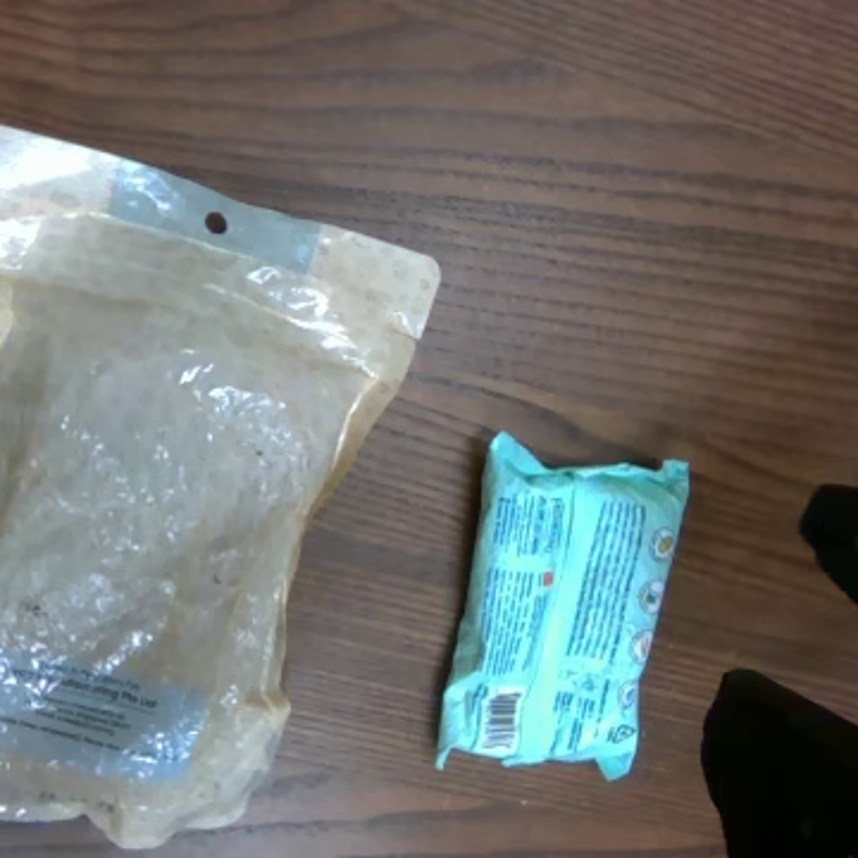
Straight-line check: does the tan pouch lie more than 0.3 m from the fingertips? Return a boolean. false
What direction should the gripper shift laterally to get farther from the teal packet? left
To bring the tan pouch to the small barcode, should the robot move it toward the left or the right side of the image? right
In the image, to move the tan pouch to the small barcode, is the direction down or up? down
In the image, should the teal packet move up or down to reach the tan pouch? up
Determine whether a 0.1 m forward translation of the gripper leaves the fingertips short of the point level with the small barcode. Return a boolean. true
